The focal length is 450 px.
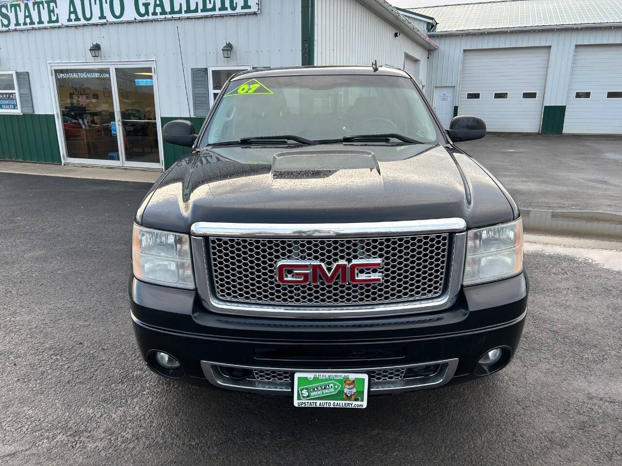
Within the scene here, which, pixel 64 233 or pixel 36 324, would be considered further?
pixel 64 233

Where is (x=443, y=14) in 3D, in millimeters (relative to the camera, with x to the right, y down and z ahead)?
(7620, -12524, 26000)

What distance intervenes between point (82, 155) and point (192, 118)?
3.89m

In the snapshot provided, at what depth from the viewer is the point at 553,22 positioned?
2059 centimetres

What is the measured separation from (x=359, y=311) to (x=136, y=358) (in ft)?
5.77

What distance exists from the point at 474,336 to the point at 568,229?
4775 millimetres

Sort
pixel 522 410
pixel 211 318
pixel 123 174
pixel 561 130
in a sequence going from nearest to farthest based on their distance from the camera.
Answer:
pixel 211 318 < pixel 522 410 < pixel 123 174 < pixel 561 130

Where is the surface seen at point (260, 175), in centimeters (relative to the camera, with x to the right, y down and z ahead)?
(-25, -28, 222)

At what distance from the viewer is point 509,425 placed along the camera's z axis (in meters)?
2.32

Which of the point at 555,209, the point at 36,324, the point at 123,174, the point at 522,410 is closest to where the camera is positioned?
the point at 522,410

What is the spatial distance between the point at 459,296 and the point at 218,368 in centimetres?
110

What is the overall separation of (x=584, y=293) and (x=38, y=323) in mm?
4440

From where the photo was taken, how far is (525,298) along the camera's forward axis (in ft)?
6.70

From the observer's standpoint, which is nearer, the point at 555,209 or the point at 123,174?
the point at 555,209

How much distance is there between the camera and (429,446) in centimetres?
219

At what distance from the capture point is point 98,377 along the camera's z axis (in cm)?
275

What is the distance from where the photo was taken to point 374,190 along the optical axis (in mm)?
1994

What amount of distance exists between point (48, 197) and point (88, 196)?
679 millimetres

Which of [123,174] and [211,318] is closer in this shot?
[211,318]

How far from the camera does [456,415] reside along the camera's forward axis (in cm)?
240

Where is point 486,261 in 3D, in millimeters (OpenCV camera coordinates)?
(777, 128, 2012)

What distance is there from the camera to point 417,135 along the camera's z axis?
124 inches

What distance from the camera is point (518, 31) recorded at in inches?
811
